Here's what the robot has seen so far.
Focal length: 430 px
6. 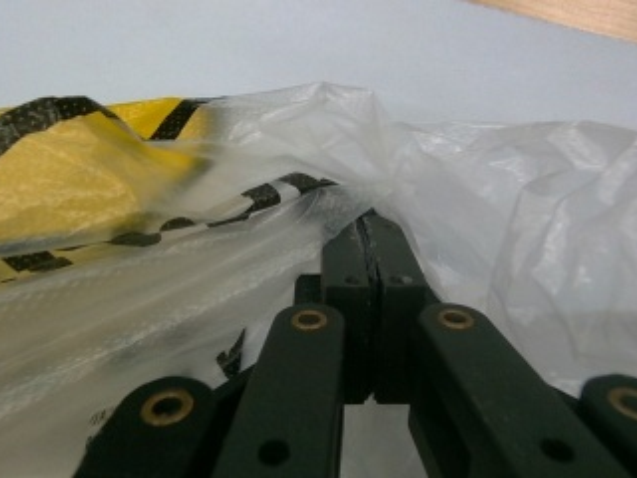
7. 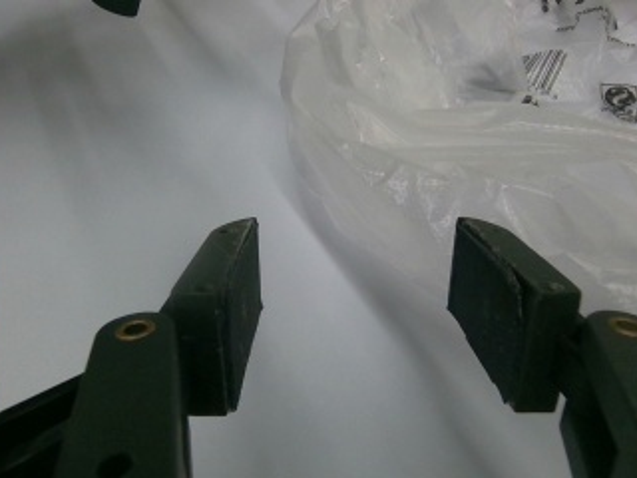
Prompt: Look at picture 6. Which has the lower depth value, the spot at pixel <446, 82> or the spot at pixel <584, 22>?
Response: spot at pixel <446, 82>

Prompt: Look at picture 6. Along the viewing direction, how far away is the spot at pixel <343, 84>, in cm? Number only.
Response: 12.8

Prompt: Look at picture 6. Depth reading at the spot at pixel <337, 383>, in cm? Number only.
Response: 5.9

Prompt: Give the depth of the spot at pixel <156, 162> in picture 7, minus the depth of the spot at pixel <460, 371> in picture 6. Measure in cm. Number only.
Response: 15.5

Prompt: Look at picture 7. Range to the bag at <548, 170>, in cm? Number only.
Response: 16.1

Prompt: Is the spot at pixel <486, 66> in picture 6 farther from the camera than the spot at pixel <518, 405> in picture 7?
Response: Yep.

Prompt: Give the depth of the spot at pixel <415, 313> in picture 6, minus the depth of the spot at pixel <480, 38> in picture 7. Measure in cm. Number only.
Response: -11.2

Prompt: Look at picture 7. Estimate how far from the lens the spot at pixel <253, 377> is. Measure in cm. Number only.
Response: 15.3

